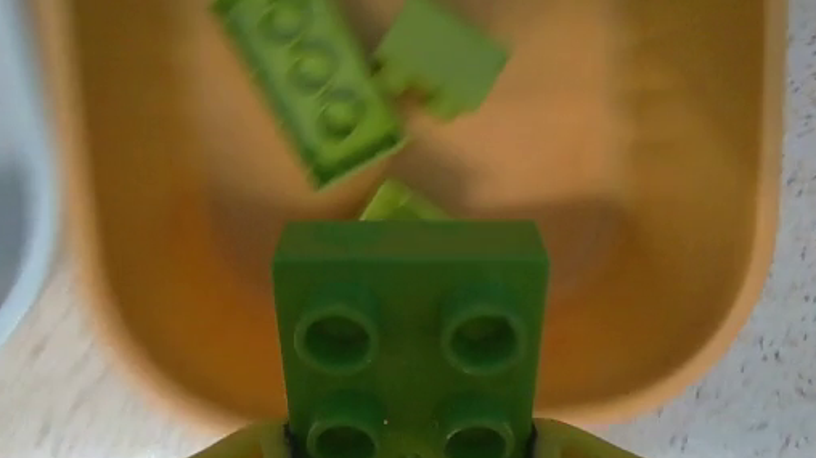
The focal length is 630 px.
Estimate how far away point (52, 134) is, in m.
0.13
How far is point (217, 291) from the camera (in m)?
0.19
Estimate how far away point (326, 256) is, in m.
0.07
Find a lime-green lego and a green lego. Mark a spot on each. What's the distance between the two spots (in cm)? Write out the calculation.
Lime-green lego: at (286, 26), depth: about 18.3 cm
Green lego: at (412, 318), depth: about 7.3 cm
Gap across the image: about 7.7 cm
Depth gap = 18.3 - 7.3 = 11.0 cm
Straight-line distance = sqrt(gap across the image^2 + depth gap^2) = sqrt(7.7^2 + 11.0^2) = 13.4 cm
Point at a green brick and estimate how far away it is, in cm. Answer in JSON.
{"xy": [394, 203], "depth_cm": 19.7}
